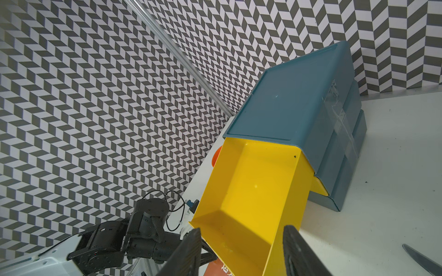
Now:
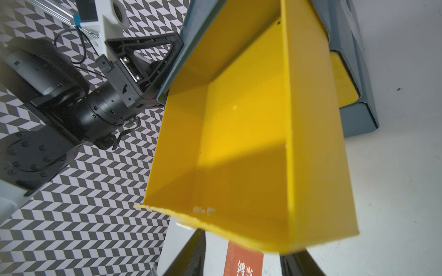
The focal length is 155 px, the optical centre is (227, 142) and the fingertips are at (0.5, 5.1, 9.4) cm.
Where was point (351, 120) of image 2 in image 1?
[325, 202]
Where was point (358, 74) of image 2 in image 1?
[334, 181]
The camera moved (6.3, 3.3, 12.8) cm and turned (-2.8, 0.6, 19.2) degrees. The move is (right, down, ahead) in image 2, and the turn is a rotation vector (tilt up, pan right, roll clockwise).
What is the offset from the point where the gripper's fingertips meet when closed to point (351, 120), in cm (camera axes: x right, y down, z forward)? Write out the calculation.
Match in image 1: (325, 202)
Lens distortion: small, but non-square pixels can throw off triangulation
Estimated depth ≈ 19.3 cm
Right of the camera ≈ 15.4 cm
Down from the camera ≈ -2.5 cm
Offset = (right, down, depth) - fingertips = (15.4, -2.5, 19.3) - (0.5, 5.1, 9.4) = (14.9, -7.6, 9.9) cm
Between the fingers? no
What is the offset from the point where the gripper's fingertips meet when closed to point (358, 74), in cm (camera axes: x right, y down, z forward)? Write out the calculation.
Match in image 1: (334, 181)
Lens distortion: small, but non-square pixels can throw off triangulation
Estimated depth ≈ 14.8 cm
Right of the camera ≈ 12.5 cm
Down from the camera ≈ -6.1 cm
Offset = (right, down, depth) - fingertips = (12.5, -6.1, 14.8) - (0.5, 5.1, 9.4) = (12.0, -11.2, 5.4) cm
Between the fingers? no
